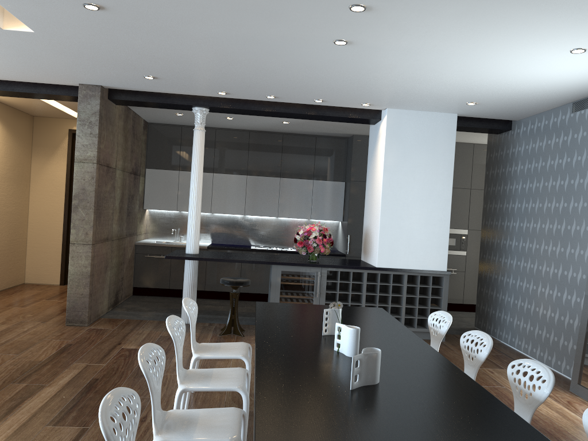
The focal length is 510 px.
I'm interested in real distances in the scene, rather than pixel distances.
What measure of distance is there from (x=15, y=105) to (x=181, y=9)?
5700 mm

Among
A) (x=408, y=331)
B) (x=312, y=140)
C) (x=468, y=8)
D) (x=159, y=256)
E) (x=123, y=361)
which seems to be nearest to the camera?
(x=468, y=8)

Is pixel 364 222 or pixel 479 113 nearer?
pixel 479 113

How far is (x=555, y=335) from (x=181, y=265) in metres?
5.70

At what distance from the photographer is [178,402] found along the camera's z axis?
126 inches

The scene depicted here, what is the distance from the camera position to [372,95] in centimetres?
593

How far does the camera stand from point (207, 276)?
8.69m

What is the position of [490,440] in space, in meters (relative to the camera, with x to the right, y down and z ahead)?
(0.78, 0.87, 2.02)

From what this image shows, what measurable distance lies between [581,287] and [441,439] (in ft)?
13.4

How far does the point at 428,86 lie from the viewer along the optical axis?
5.37 metres

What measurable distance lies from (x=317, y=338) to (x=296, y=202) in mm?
5810

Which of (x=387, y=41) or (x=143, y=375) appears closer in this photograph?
(x=387, y=41)

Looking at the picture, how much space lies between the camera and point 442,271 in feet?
21.8

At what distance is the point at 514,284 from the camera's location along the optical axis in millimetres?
6651

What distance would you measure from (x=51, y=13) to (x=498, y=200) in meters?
5.96

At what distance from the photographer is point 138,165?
8.45 meters

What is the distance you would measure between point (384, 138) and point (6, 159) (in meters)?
6.00

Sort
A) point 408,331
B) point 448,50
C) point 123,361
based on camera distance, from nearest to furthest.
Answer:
1. point 408,331
2. point 448,50
3. point 123,361

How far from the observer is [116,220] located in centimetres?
734

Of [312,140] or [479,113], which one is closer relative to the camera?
[479,113]

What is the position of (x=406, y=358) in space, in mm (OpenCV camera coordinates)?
(696, 849, 3142)

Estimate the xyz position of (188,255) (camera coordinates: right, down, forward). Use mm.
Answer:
(-1380, 452, 6632)

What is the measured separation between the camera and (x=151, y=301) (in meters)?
8.24
